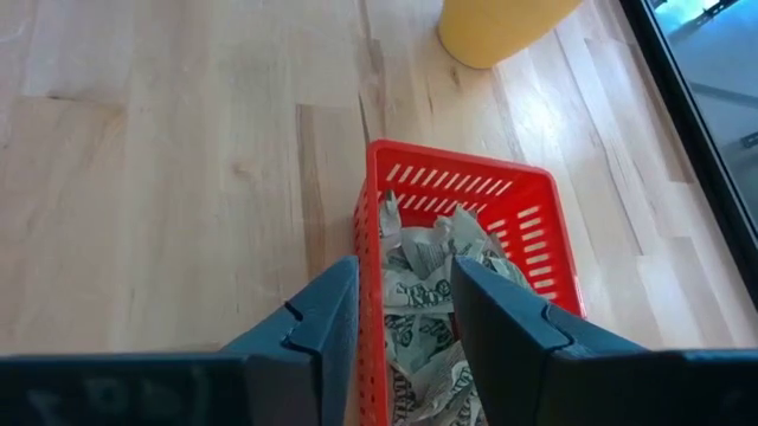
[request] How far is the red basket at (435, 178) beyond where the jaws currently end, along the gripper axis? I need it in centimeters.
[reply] 10
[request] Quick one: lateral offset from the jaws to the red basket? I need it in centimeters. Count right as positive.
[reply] +2
